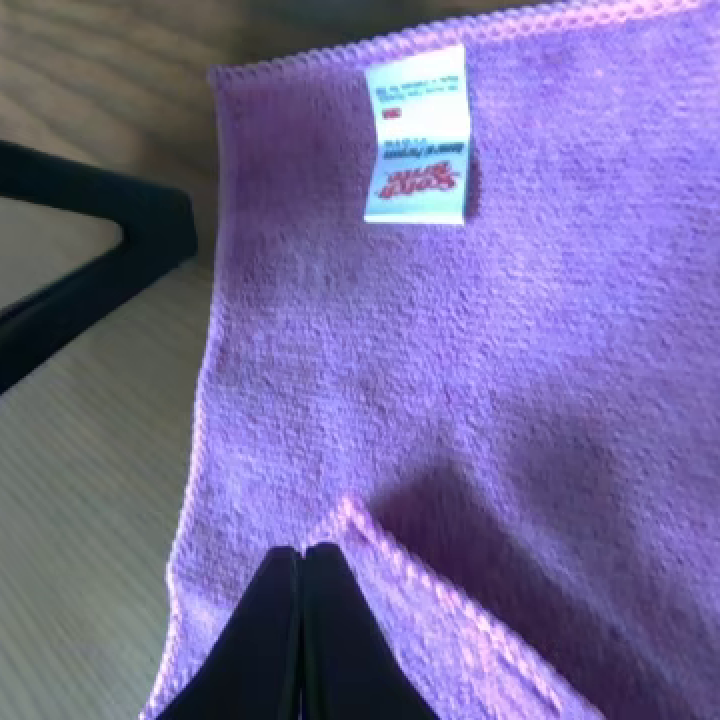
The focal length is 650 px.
width of the white label:
2.1 cm
the white label depth from viewpoint:
13.8 cm
the white label long side:
3.5 cm
